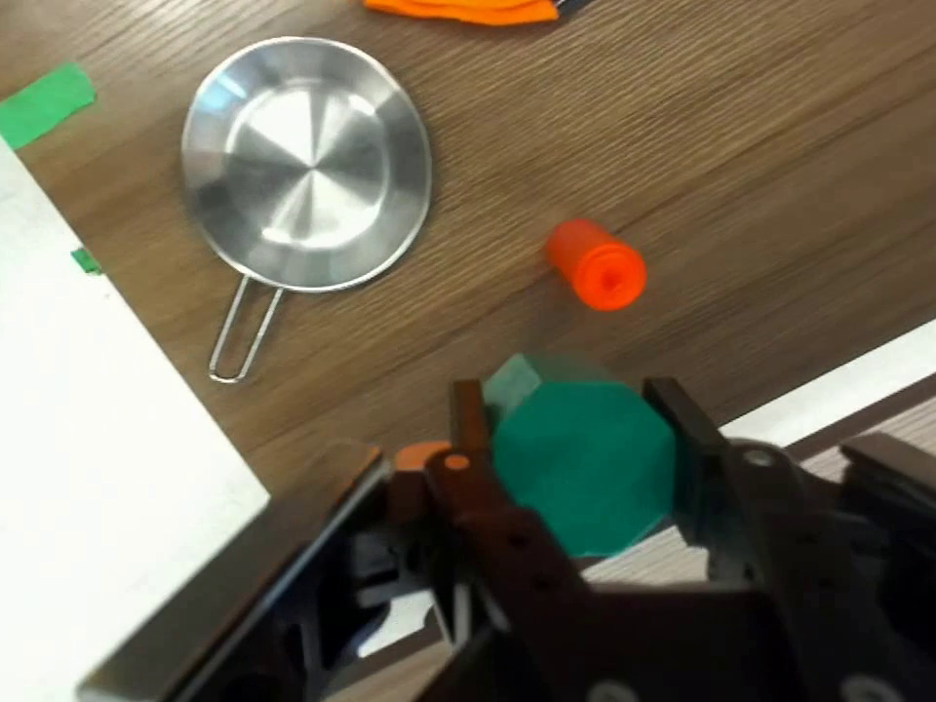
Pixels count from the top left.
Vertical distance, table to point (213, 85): 2 centimeters
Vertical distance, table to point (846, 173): 0 centimeters
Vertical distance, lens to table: 43 centimeters
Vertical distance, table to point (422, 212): 2 centimeters
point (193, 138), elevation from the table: 2 centimeters
